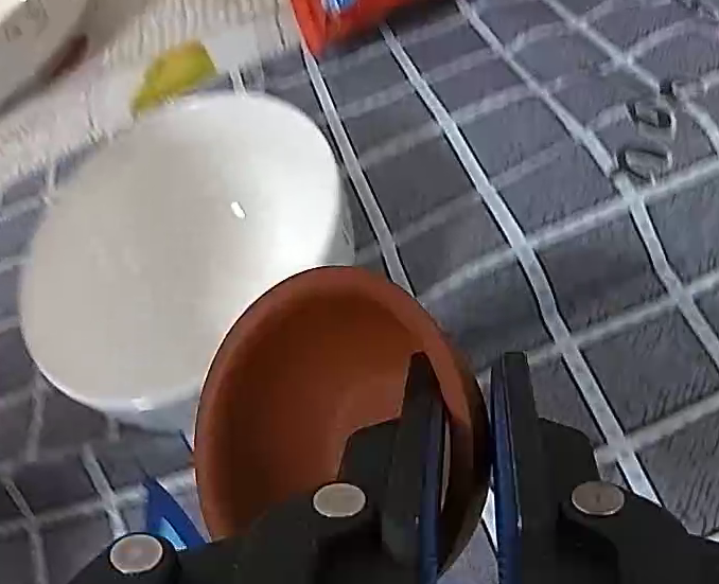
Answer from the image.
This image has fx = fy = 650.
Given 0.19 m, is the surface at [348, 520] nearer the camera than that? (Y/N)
Y
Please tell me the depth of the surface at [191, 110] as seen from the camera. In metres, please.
approximately 0.24 m
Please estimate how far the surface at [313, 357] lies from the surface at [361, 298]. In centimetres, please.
approximately 2 cm
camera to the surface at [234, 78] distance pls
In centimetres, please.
approximately 33 cm
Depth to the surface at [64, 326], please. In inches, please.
approximately 8 in
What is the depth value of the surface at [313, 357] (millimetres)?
approximately 140 mm
